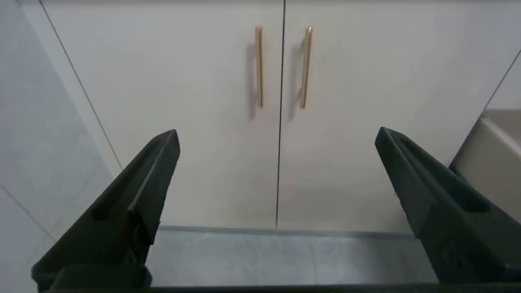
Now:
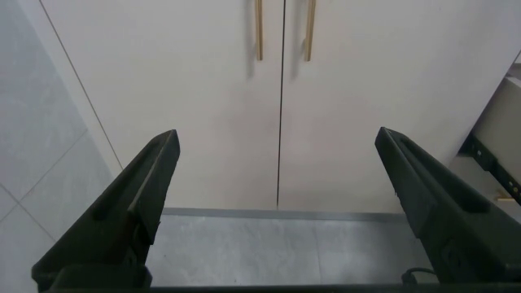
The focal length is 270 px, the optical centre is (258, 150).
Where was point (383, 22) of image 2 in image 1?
[370, 75]
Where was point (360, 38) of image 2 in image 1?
[349, 88]
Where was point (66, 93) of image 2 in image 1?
[84, 130]
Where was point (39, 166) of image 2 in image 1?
[62, 199]
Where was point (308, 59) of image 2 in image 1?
[303, 107]
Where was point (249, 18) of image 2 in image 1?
[251, 71]
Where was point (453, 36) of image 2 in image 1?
[432, 87]
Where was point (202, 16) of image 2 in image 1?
[209, 69]
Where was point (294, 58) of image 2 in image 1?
[291, 103]
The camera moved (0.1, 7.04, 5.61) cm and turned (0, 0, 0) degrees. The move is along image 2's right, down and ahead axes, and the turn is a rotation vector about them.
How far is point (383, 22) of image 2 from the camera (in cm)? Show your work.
Same point in image 1: (370, 75)
Lens distortion: small
With the camera's turn undone = (370, 75) rotated by (0, 0, 0) degrees = (370, 75)
Parallax in y = 75 − 22 = 53 px
Pixels from centre = 75 − 150 = -75 px
Depth = (focal length × move down − pixels from centre × move ahead) / parallax = (270 × 7.04 − (-75) × 5.61) / 53 = (1900.8 − (-420.75)) / 53 = 2321.55 / 53 = 43.8 cm
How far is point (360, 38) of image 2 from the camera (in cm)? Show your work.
Same point in image 1: (349, 88)
Lens distortion: small
With the camera's turn undone = (349, 88) rotated by (0, 0, 0) degrees = (349, 88)
Parallax in y = 88 − 38 = 50 px
Pixels from centre = 88 − 150 = -62 px
Depth = (focal length × move down − pixels from centre × move ahead) / parallax = (270 × 7.04 − (-62) × 5.61) / 50 = (1900.8 − (-347.82)) / 50 = 2248.62 / 50 = 45.0 cm
